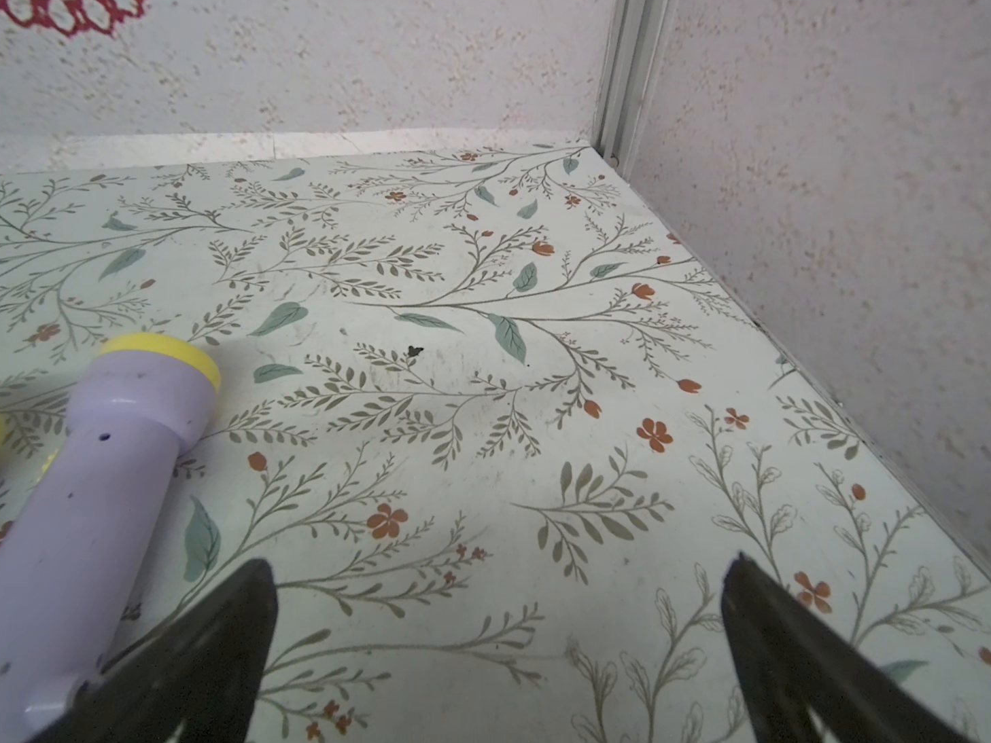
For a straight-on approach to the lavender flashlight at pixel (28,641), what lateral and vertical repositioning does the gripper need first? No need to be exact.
13 cm to the left and 4 cm down.
